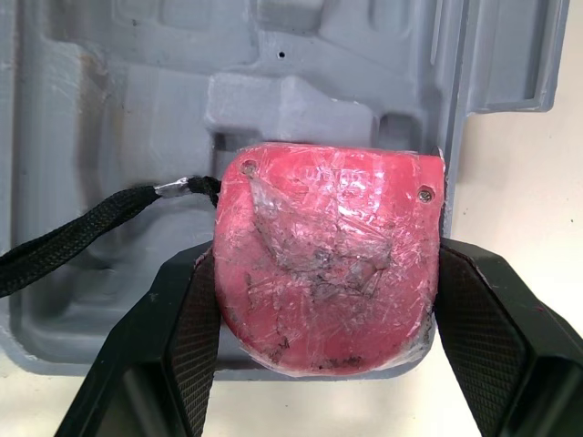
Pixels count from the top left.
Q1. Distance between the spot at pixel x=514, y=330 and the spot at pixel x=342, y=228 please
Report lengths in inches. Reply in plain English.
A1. About 1.5in apart.

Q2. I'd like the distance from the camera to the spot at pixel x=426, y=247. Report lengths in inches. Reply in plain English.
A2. Depth: 3.3in.

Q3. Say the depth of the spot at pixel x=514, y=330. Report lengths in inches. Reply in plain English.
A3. It's about 2.4in away.

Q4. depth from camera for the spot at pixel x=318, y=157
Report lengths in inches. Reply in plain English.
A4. Somewhere near 3.4in.

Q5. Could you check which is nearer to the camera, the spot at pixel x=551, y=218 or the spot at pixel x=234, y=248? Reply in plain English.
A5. Closer: the spot at pixel x=234, y=248

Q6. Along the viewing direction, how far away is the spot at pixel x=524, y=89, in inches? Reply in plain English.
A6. 3.7in, roughly.

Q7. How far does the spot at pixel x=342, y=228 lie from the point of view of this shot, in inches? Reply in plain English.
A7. The depth is 3.3in.

